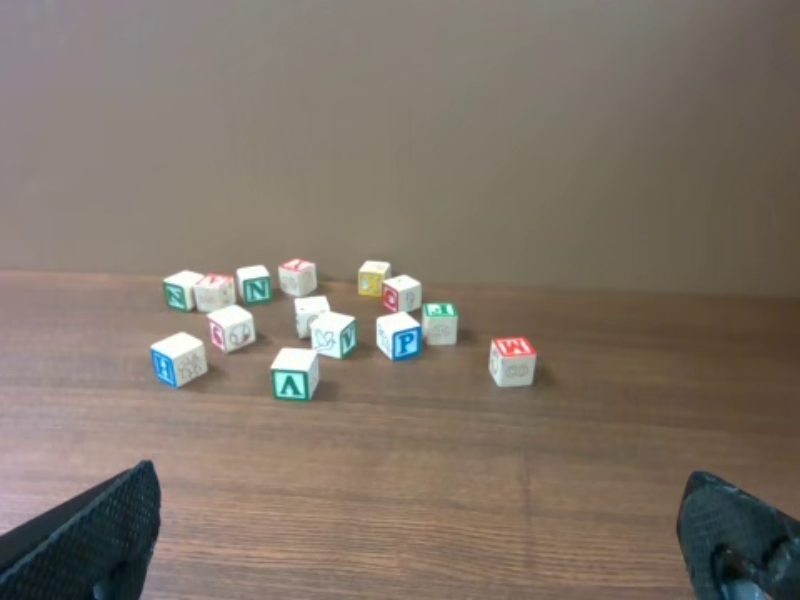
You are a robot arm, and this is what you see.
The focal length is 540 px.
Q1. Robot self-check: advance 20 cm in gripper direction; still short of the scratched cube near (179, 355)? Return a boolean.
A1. True

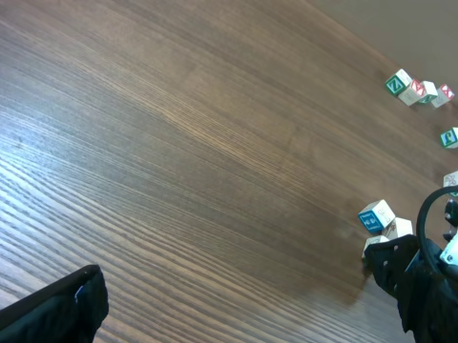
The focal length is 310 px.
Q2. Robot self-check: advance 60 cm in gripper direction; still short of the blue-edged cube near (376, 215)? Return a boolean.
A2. False

